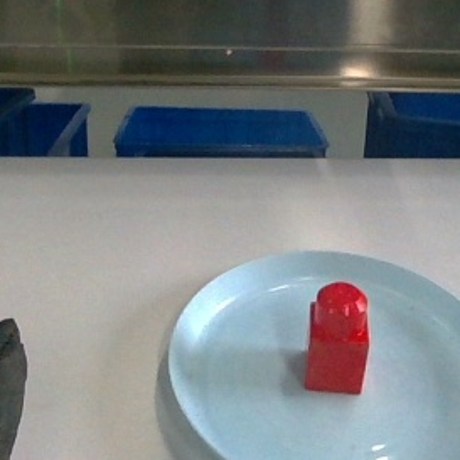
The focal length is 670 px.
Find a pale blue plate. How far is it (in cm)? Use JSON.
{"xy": [433, 443], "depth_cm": 33.5}
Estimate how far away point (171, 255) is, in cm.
47.0
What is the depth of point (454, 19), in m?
0.510
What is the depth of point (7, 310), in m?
0.416
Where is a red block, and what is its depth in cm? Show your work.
Pixel: (339, 342)
Endpoints: (334, 391), (343, 282)
Span in pixels = sqrt((343 - 334)^2 + (391 - 282)^2) = 109 px
Physical span: about 6.0 cm
Distance from the camera = focal length * physical span / span in pixels = 670 * 6.0 / 109 = 36.9 cm
